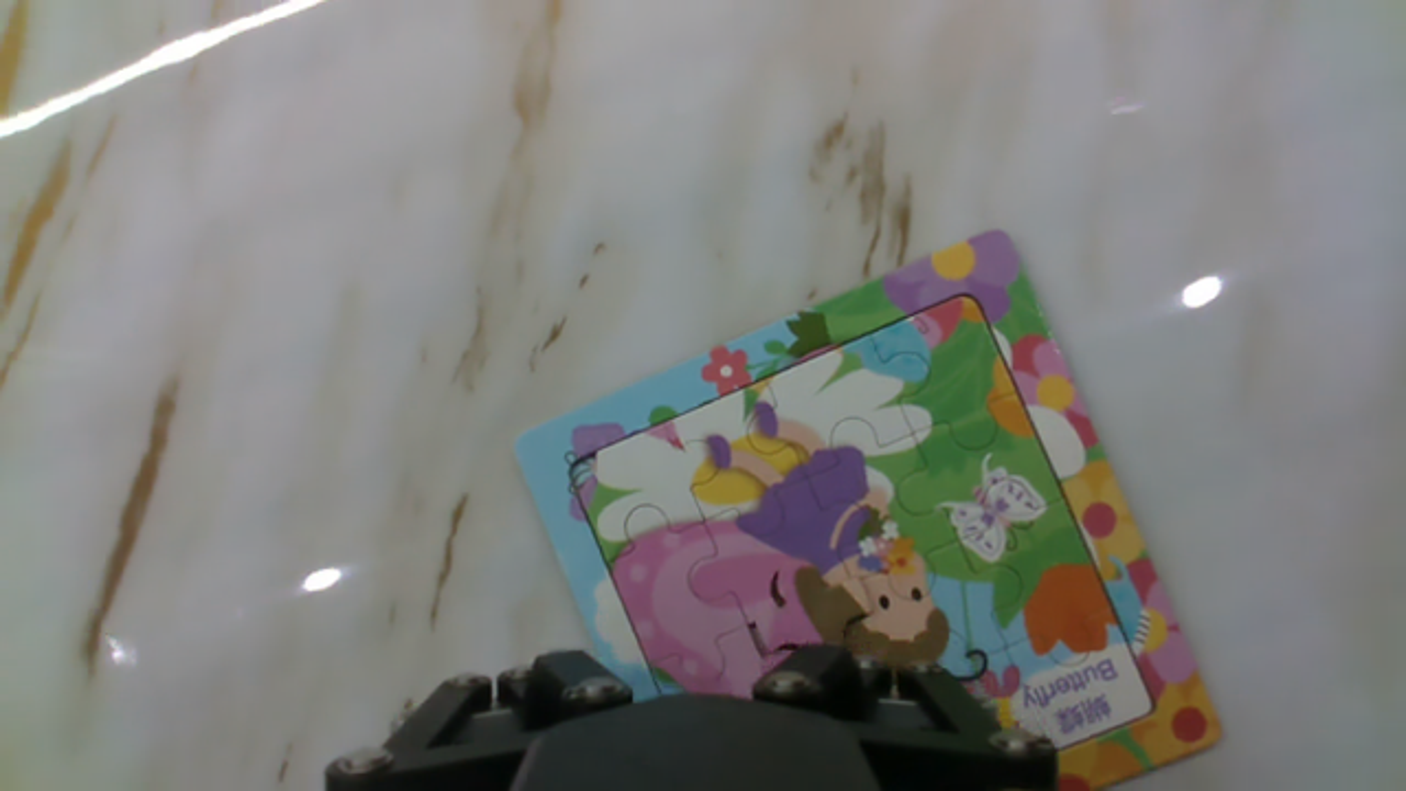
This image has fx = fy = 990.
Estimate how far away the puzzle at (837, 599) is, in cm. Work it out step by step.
Real size ≈ 13.8 cm
Endpoints: (647, 682), (1113, 481)
Size in the image = √((1113 - 647)² + (682 - 481)²) = 508 px
Depth = focal length · real size / size in the image = 990 · 13.8 / 508 = 26.9 cm
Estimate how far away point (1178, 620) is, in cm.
26.7
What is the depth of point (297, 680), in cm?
28.9
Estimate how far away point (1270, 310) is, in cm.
26.5
